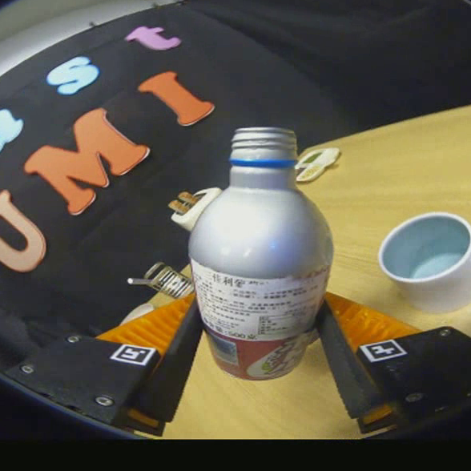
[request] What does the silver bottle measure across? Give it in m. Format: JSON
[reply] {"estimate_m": 0.057}
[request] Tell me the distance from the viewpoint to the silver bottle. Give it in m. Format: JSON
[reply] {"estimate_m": 0.089}
